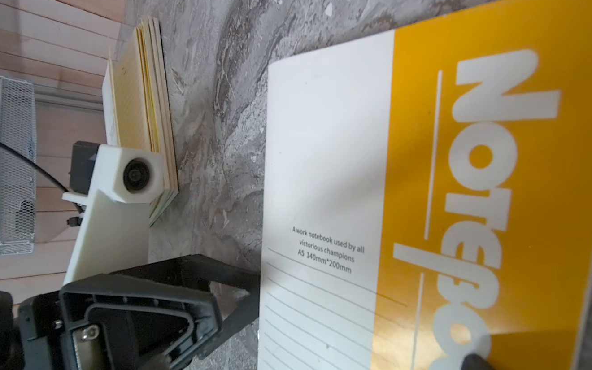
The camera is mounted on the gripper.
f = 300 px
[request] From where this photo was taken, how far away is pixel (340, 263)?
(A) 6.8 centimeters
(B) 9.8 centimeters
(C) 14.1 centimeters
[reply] C
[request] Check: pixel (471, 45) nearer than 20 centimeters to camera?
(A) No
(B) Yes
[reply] B
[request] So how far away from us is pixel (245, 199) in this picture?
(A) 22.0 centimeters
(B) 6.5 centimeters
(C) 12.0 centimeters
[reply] A
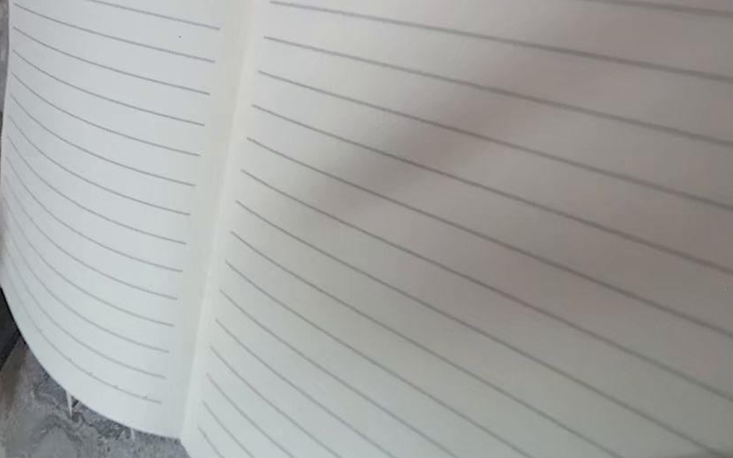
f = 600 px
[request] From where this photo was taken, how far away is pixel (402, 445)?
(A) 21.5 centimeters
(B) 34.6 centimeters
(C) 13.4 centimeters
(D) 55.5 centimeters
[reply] C
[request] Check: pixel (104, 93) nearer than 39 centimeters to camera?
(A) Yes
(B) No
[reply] A
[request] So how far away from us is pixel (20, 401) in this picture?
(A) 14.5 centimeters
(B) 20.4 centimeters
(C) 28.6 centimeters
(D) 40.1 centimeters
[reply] C
